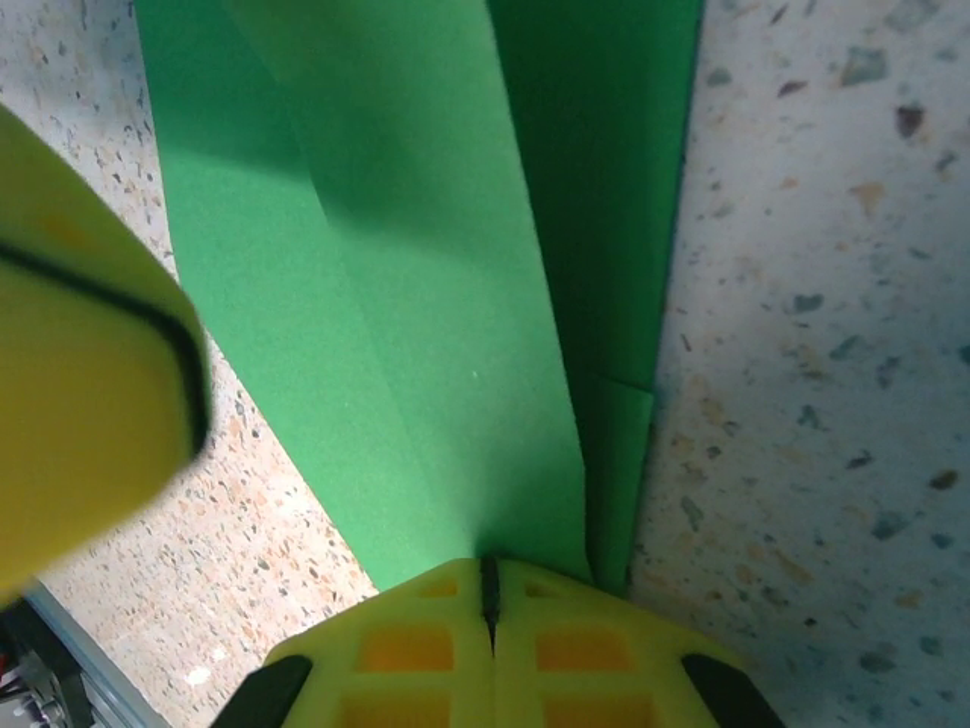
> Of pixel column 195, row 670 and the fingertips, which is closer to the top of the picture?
The fingertips are nearer the top of the picture than pixel column 195, row 670.
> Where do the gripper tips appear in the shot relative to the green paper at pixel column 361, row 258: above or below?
The gripper tips appear below the green paper at pixel column 361, row 258 in the shot.
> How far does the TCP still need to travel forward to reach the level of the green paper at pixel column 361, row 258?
Roughly 1.5 centimetres ahead of the tips.
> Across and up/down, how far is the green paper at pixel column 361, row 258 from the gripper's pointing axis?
Move the gripper 1.9 centimetres to the left and 4.9 centimetres up.
